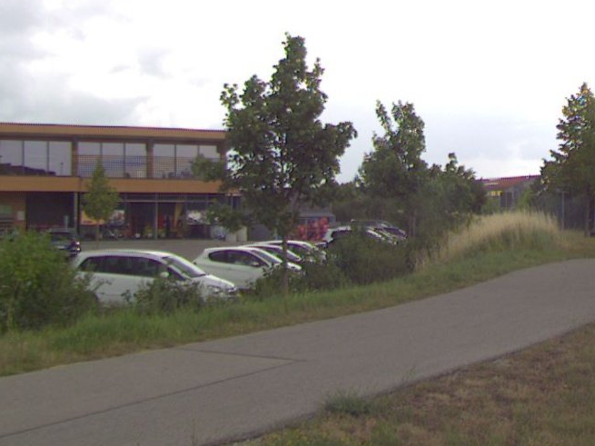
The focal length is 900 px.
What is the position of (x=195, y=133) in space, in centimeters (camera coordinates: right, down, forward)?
(-750, -655, 7049)

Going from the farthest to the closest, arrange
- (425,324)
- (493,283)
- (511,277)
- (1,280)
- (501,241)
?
(501,241), (511,277), (493,283), (1,280), (425,324)

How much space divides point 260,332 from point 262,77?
1009cm

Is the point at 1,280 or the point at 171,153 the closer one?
the point at 1,280

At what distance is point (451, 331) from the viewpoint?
940 cm

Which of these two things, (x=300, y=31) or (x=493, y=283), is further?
(x=300, y=31)

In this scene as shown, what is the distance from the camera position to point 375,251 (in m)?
27.0

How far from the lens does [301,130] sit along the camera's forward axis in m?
18.9

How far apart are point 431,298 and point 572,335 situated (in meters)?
4.26

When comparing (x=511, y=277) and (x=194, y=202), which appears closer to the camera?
(x=511, y=277)

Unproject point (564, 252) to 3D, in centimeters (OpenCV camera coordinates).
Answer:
(723, 79, 2371)

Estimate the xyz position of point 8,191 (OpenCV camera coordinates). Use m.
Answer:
(-19.56, -2.17, 65.64)

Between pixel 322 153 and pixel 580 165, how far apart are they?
1561cm

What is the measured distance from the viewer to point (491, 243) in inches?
988

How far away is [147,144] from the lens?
7215 centimetres

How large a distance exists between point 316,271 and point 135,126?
49.8 metres

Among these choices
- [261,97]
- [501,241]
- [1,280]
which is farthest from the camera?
[501,241]

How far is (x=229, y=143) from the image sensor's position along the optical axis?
809 inches

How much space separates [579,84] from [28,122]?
4314 cm

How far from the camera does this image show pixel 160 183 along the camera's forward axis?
2611 inches

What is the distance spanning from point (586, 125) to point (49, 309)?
25.4 metres

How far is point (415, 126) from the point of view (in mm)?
34166

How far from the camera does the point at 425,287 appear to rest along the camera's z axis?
1441 centimetres
